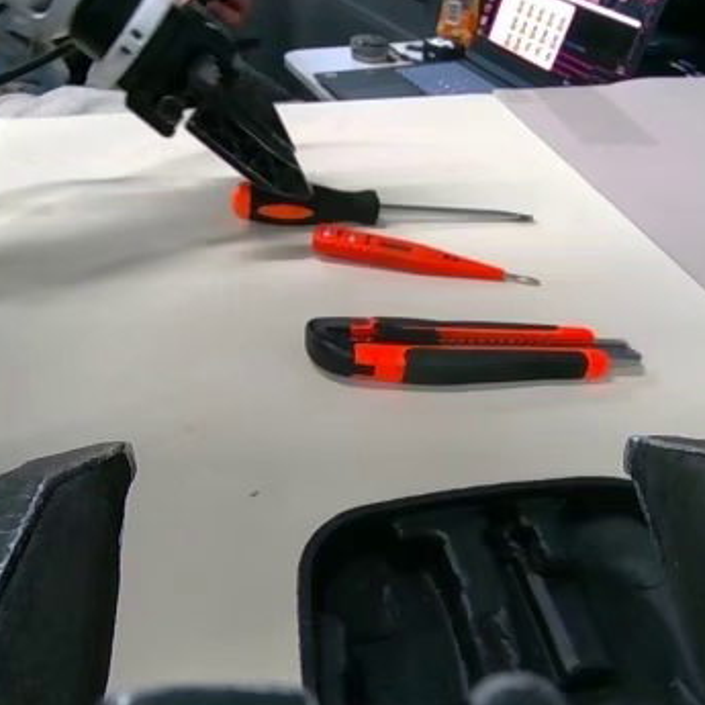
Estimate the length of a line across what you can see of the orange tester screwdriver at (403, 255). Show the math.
Physical span ≈ 12.6 cm
Edge pixels: (312, 238), (533, 279)
Span in the image = √((533 - 312)² + (279 - 238)²) = 225 px
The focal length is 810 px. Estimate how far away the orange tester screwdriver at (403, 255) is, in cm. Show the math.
Distance = focal length × physical span / span in the image = 810 × 12.6 / 225 = 45.4 cm
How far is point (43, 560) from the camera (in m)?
0.07
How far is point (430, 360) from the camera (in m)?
0.36
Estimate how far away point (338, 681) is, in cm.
23.8
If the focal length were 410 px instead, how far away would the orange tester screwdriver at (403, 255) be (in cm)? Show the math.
Distance = focal length × physical span / span in the image = 410 × 12.6 / 225 = 23.0 cm
